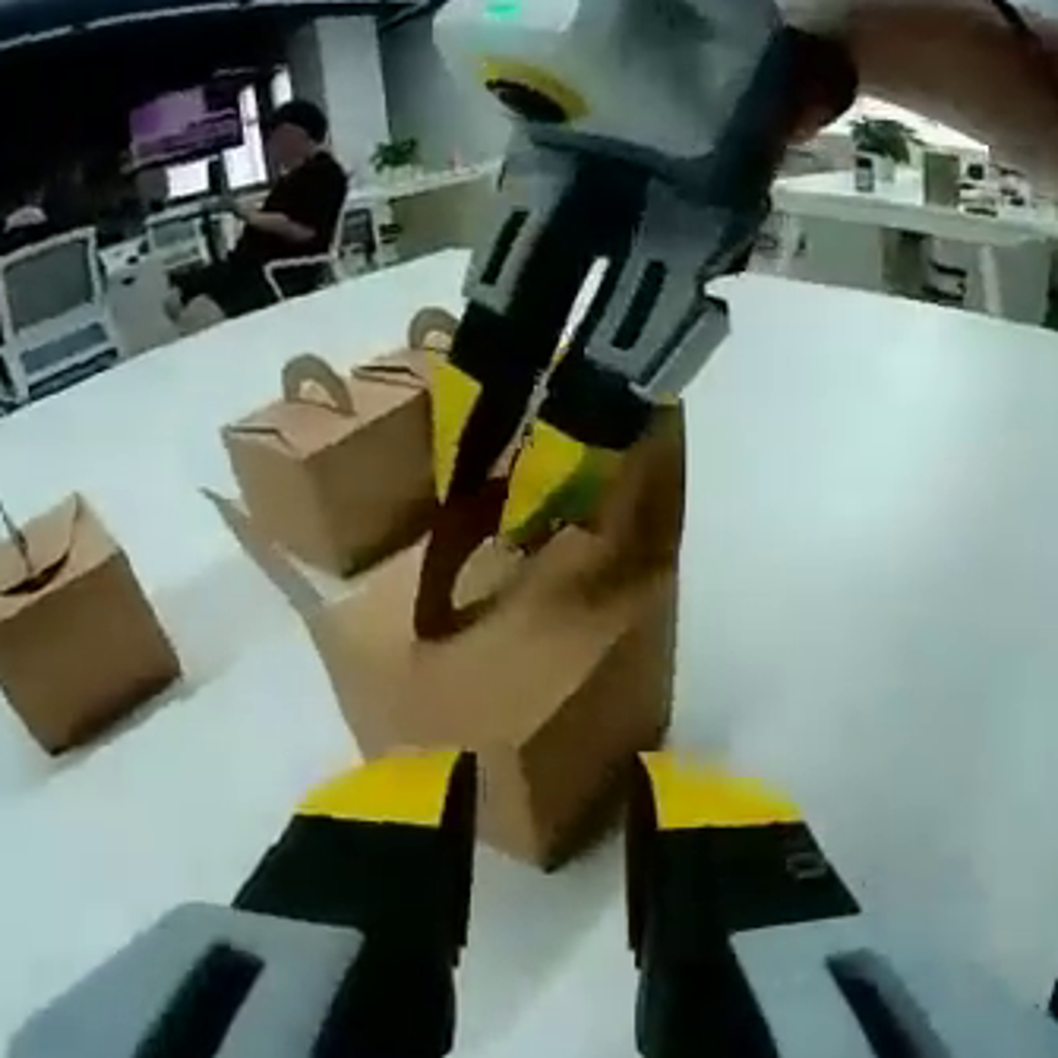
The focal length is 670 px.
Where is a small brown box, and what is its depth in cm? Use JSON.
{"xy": [333, 462], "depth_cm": 35.8}
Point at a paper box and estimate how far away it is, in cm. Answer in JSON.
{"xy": [64, 633], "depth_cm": 25.4}
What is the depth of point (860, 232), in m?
2.807
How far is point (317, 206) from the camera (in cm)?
233.7
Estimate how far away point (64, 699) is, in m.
0.256
